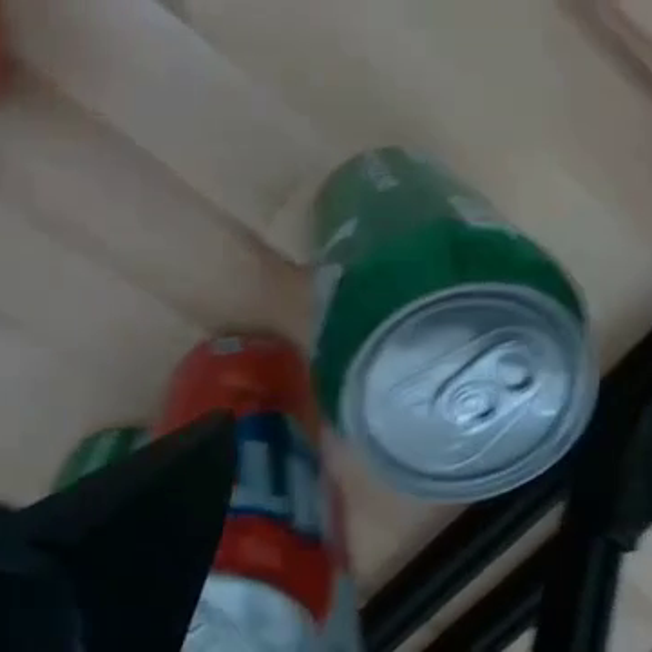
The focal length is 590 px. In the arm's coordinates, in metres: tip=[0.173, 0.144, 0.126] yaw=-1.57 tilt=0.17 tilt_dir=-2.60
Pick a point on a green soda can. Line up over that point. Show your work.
Green soda can: at (450, 326)
Where the gripper would land: (418, 394)
Offset right in the image ≈ 0.006 m
Offset up in the image ≈ 0.016 m
Image right, in the arm's axes = (cos(yaw), sin(yaw)) = (cos(-1.57), sin(-1.57)) = (0.001, -1.000)
Image up, in the arm's axes = (-sin(yaw), cos(yaw)) = (1.000, 0.001)
Move = offset right × image right + offset up × image up = 0.006 × (0.001, -1.000) + 0.016 × (1.000, 0.001) = (0.016, -0.006) m
Goal = tip + move = (0.173, 0.144) + (0.016, -0.006) = (0.189, 0.138) m
Length of the move = √(0.016² + (-0.006)²) = 0.017 m
Already lined up (within 0.02 m)? 0.017 < 0.02, so yes
